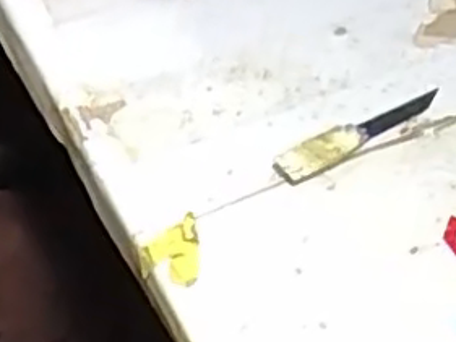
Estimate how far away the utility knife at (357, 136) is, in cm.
36.1
